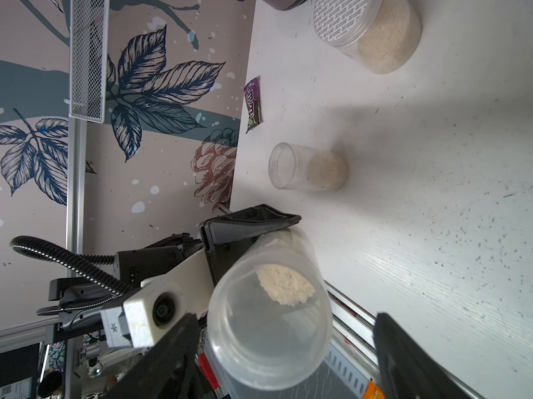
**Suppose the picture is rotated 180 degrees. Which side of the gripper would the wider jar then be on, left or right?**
Left

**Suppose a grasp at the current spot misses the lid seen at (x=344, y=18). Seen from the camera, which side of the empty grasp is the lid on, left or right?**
Right

